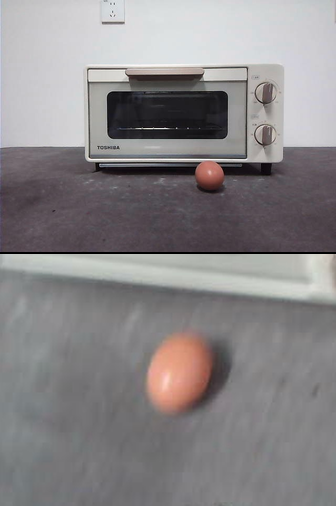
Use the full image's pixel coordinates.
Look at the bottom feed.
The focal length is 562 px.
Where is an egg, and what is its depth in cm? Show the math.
Pixel: (179, 371)
Edge pixels: (166, 412), (193, 333)
Size in pixels = √((193 - 166)² + (412 - 333)²) = 83 px
Physical size ≈ 6.0 cm
Depth = focal length · physical size / size in pixels = 562 · 6.0 / 83 = 40.6 cm
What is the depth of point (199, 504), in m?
0.363
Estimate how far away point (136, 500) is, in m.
0.379
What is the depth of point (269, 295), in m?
0.399
